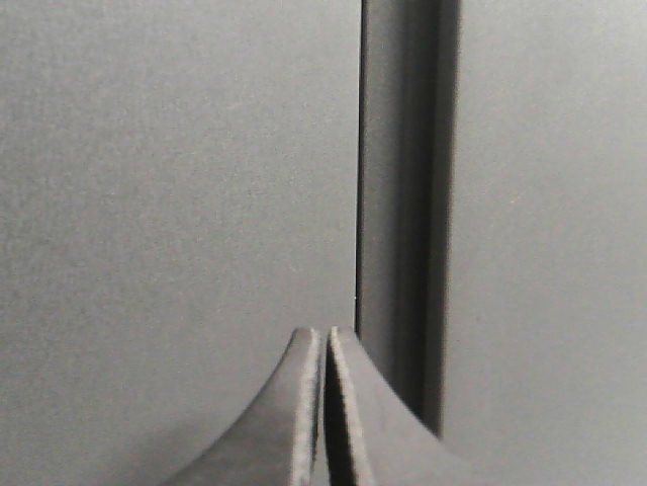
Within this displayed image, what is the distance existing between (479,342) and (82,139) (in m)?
0.191

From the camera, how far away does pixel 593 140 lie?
26.4 centimetres

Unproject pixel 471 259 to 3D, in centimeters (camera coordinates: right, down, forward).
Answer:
(6.7, 1.7, 22.7)

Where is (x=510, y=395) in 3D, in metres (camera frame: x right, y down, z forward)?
(0.096, 0.089, 0.259)

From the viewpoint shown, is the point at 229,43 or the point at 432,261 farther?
the point at 432,261

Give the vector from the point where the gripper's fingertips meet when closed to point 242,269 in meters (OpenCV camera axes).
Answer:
(-0.031, -0.015, 0.072)

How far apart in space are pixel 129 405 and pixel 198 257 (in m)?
0.055

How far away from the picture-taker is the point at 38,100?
0.490 feet

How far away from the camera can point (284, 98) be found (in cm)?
18.8

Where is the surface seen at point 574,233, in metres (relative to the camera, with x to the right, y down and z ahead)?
(0.133, 0.006, 0.267)

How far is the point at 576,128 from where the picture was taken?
254mm

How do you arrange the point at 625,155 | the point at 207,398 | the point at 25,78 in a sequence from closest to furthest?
the point at 25,78 → the point at 207,398 → the point at 625,155

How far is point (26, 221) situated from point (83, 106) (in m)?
0.038

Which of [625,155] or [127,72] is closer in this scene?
[127,72]

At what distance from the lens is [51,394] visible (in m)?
0.160

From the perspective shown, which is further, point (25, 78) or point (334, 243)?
point (334, 243)

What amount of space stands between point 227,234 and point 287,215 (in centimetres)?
2.5

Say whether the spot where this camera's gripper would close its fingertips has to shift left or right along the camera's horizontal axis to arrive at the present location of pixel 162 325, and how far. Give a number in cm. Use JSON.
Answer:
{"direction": "left", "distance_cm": 5.6}

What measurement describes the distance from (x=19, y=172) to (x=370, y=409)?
0.127m

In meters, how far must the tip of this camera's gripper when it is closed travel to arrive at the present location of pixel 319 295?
0.091

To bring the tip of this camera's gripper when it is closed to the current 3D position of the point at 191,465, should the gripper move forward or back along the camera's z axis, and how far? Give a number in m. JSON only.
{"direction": "back", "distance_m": 0.053}

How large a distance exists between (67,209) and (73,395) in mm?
61

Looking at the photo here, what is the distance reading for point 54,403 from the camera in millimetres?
161

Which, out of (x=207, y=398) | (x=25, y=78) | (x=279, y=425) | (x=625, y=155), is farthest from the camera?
(x=625, y=155)

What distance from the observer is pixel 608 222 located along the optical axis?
28.0cm

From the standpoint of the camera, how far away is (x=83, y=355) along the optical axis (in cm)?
16.3

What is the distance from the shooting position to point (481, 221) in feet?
0.748
